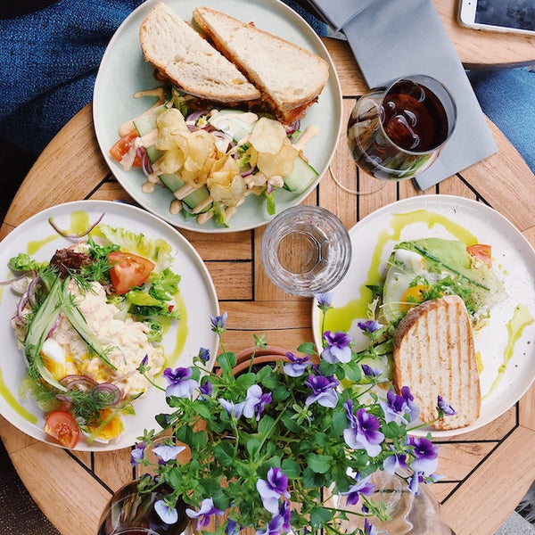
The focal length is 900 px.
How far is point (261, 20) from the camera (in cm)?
88.9
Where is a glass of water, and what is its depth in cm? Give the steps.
Position in the image: (306, 251)
Endpoints: (305, 205), (306, 296)
Apparent size = √((306 - 305)² + (296 - 205)²) = 91 px
Real size ≈ 8.9 cm
Distance = focal length × real size / apparent size = 900 × 8.9 / 91 = 88.0 cm
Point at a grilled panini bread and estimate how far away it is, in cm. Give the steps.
Position in the image: (268, 62)
Endpoints: (195, 9), (315, 100)
Apparent size = √((315 - 195)² + (100 - 9)²) = 151 px
Real size ≈ 14.8 cm
Distance = focal length × real size / apparent size = 900 × 14.8 / 151 = 88.2 cm
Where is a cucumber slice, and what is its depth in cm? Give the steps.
Position in the image: (188, 199)
Endpoints: (160, 175), (210, 207)
Apparent size = √((210 - 160)² + (207 - 175)²) = 59 px
Real size ≈ 5.8 cm
Distance = focal length × real size / apparent size = 900 × 5.8 / 59 = 88.5 cm
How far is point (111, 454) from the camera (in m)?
0.870
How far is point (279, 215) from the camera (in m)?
0.865
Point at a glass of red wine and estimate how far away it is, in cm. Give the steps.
Position in the image: (401, 127)
Endpoints: (357, 164), (447, 89)
Apparent size = √((447 - 357)² + (164 - 89)²) = 117 px
Real size ≈ 10.8 cm
Distance = focal length × real size / apparent size = 900 × 10.8 / 117 = 83.1 cm
